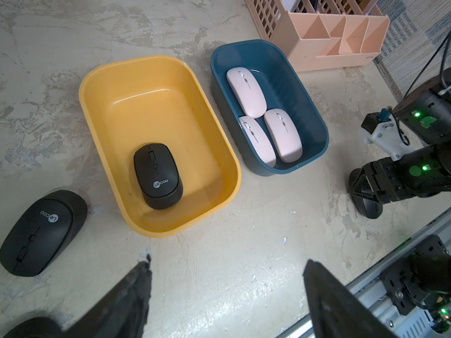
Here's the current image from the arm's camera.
Input: Check whether the yellow bin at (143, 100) sits less than 74 centimeters away from the jaw tips. Return JSON.
Output: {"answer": true}
Input: sideways offset the black mouse at (50, 223) vs gripper
(in centimetres) Return JSON. Count left as positive.
Output: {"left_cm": 21.8}
Input: Report the distance the black mouse at (50, 223) lies ahead of the fingertips along the gripper's heading. (in centimetres) Return JSON.
Output: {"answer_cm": 10.9}
